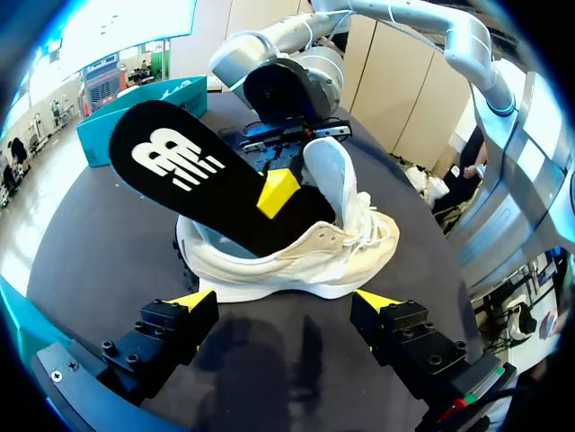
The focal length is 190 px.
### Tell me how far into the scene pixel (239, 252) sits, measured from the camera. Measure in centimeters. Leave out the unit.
18.2

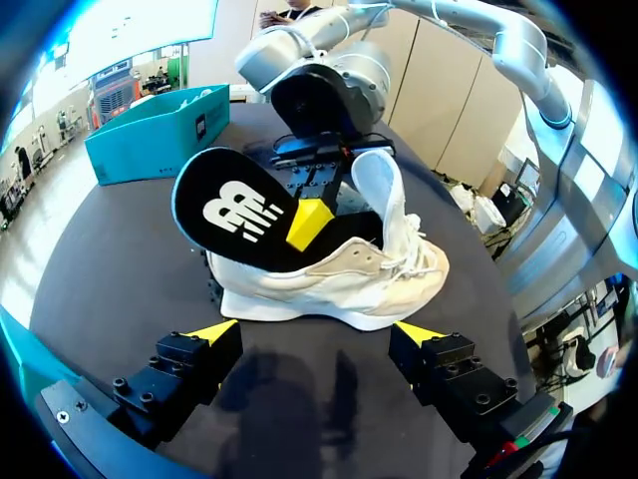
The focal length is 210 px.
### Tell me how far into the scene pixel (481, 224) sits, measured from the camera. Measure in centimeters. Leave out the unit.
175.5

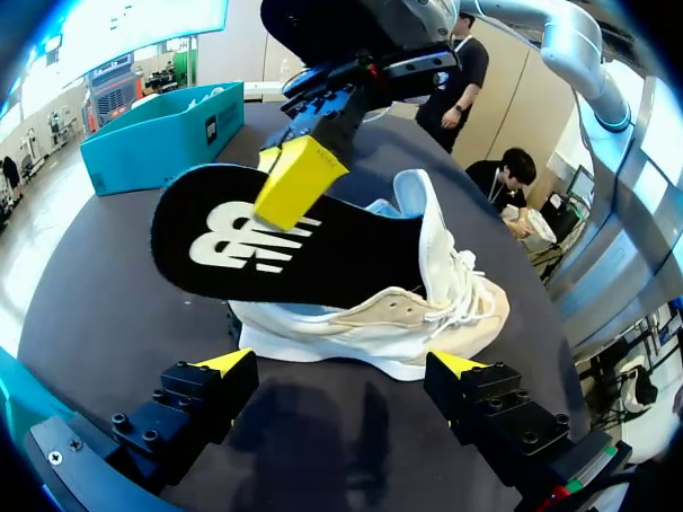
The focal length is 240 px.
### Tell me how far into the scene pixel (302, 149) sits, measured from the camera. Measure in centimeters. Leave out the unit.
8.7

